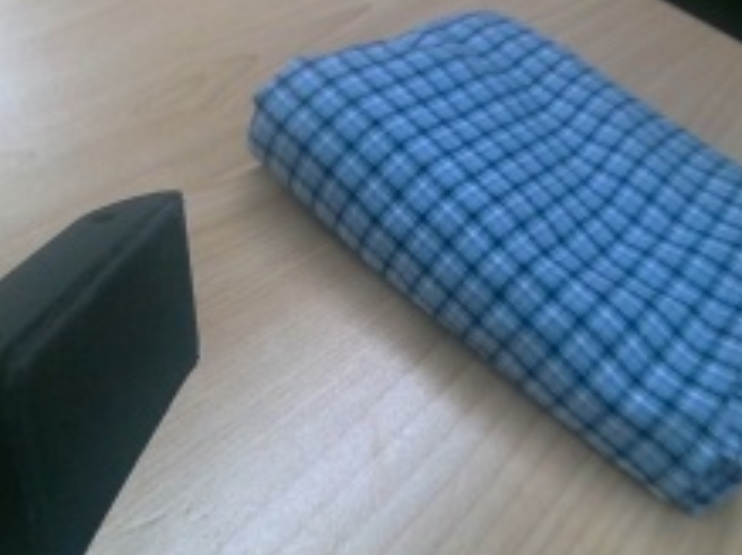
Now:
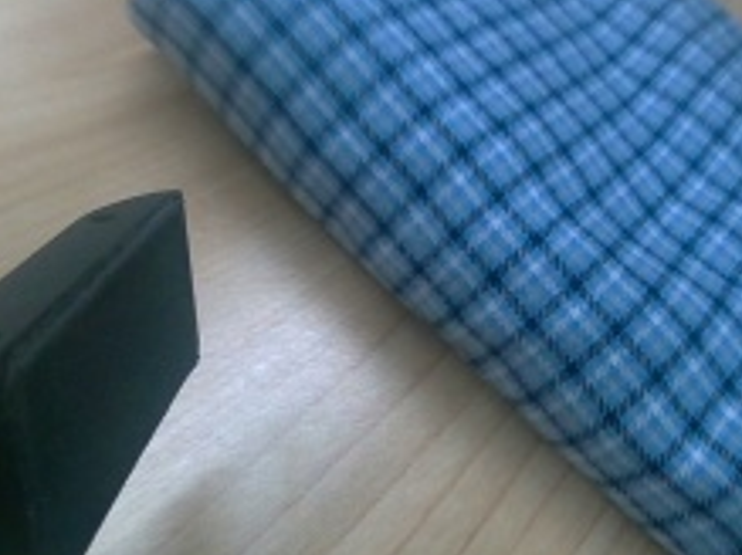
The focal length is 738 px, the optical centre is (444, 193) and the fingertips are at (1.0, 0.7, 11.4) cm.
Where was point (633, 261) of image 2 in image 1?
[590, 279]
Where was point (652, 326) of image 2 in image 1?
[603, 318]
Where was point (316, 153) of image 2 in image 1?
[379, 225]
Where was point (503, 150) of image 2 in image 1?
[499, 214]
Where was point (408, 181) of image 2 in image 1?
[439, 237]
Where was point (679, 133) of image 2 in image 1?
[622, 198]
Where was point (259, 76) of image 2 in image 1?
[340, 178]
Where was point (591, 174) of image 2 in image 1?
[560, 227]
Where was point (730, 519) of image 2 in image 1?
[663, 438]
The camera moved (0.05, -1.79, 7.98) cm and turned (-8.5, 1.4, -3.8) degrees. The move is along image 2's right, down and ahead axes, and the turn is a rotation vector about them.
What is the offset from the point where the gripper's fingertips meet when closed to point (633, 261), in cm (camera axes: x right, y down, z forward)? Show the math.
Same point in image 1: (590, 279)
Lens distortion: small
Corrected for the turn = (590, 279) rotated by (8.5, -1.4, 3.8) degrees = (568, 178)
Shift in y = 178 - 261 = -83 px
Pixels from centre = 178 - 193 = -15 px
Depth = (focal length · move down - pixels from centre · move ahead) / shift = (738 · (-1.79) - (-15) · 7.98) / (-83) = (-1321.02 - (-119.7)) / (-83) = -1201.32 / (-83) = 14.5 cm
Right of the camera = (x - centre x) · depth / focal length = (633 - 444) · 14.5 / 738 = 3.7 cm
Down from the camera = (y - centre y) · depth / focal length = (261 - 193) · 14.5 / 738 = 1.3 cm
From the fingertips = (right, down, depth) - fingertips = (3.7, 1.3, 14.5) - (1.0, 0.7, 11.4) = (2.7, 0.6, 3.1) cm
Would the fingertips close on that exact spot? no
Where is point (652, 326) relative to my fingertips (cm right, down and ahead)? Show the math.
Same point in image 1: (603, 318)
Lens distortion: small
Corrected for the turn = (603, 318) rotated by (8.5, -1.4, 3.8) degrees = (577, 217)
Shift in y = 217 - 326 = -109 px
Pixels from centre = 217 - 193 = 24 px
Depth = (focal length · move down - pixels from centre · move ahead) / shift = (738 · (-1.79) - 24 · 7.98) / (-109) = (-1321.02 - 191.52) / (-109) = -1512.54 / (-109) = 13.9 cm
Right of the camera = (x - centre x) · depth / focal length = (652 - 444) · 13.9 / 738 = 3.9 cm
Down from the camera = (y - centre y) · depth / focal length = (326 - 193) · 13.9 / 738 = 2.5 cm
From the fingertips = (right, down, depth) - fingertips = (3.9, 2.5, 13.9) - (1.0, 0.7, 11.4) = (2.9, 1.8, 2.5) cm
Would the fingertips close on that exact spot? no
